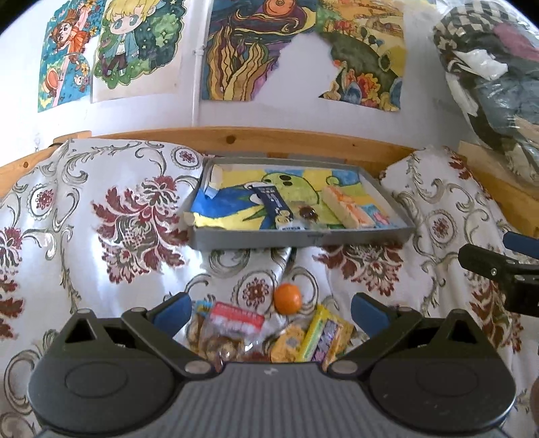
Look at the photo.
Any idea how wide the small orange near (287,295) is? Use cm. 3.2 cm
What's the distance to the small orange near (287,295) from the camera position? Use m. 0.273 m
